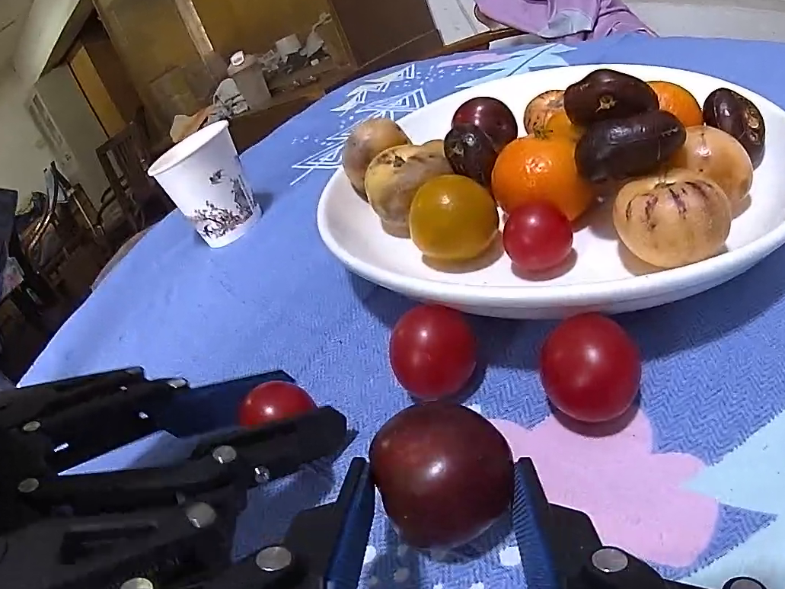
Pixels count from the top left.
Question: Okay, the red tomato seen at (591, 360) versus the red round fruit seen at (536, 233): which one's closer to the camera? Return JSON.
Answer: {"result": "red tomato"}

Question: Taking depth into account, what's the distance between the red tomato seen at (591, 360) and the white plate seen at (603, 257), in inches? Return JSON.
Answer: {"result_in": 2.7}

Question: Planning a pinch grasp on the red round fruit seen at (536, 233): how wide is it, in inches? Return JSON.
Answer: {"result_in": 1.0}

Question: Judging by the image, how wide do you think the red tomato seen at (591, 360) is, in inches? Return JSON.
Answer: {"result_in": 1.2}

